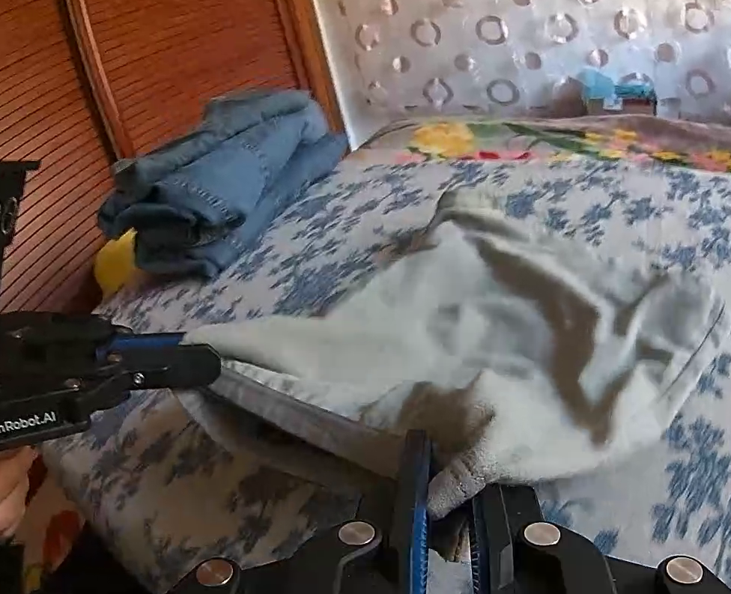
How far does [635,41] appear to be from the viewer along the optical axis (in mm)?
1517

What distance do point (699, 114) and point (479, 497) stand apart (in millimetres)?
2113

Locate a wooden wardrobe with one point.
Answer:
(39, 40)

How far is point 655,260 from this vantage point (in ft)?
0.93

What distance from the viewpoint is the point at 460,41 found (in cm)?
190.4

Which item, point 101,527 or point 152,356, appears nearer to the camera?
point 152,356

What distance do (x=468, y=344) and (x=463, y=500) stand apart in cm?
16.9

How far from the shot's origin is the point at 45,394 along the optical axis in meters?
0.14

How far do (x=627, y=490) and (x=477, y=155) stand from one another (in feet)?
3.87

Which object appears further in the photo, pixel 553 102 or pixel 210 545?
pixel 553 102

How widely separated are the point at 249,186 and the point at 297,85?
1094 mm

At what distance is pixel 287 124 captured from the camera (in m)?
0.47

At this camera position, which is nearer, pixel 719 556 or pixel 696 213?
pixel 719 556

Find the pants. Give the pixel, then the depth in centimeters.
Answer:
(523,324), 25.5 centimeters

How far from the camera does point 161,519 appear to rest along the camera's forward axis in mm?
226

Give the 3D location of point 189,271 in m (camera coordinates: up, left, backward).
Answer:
(0.029, 0.188, -0.475)

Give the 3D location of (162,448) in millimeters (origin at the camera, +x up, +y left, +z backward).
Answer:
(-94, 135, -274)

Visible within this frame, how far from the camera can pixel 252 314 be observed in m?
0.37

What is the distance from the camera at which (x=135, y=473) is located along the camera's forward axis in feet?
0.86
